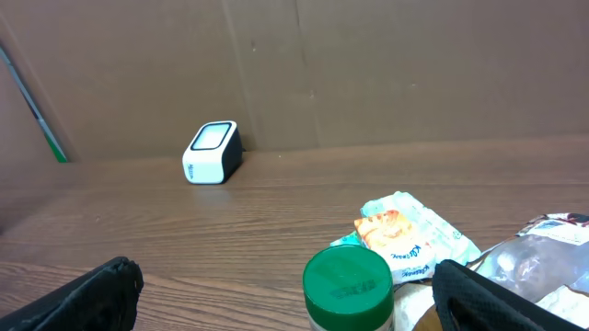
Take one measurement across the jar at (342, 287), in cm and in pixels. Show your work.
True size ≈ 6.1 cm
Opposite edges: (303, 287), (392, 287)
Size in pixels = 392 - 303 = 89 px
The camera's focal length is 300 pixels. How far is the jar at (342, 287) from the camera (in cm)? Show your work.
Distance from the camera = focal length · true size / size in pixels = 300 · 6.1 / 89 = 20.6 cm
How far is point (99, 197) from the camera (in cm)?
62.8
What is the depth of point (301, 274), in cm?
33.5
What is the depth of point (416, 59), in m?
0.525
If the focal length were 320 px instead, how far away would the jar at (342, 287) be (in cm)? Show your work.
Distance from the camera = focal length · true size / size in pixels = 320 · 6.1 / 89 = 21.9 cm
